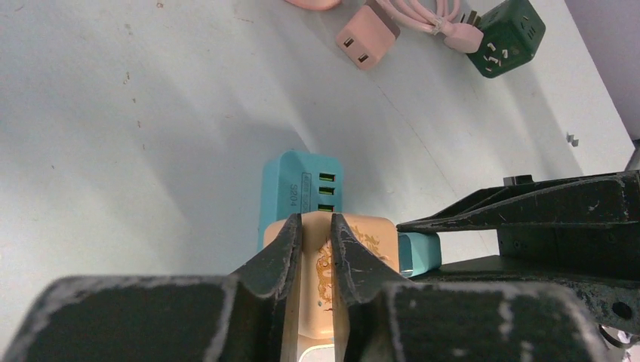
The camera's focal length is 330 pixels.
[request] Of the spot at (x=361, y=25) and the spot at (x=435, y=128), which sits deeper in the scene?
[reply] the spot at (x=435, y=128)
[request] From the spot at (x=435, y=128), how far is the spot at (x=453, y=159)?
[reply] about 38 mm
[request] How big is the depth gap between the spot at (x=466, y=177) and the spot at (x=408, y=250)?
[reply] about 141 mm
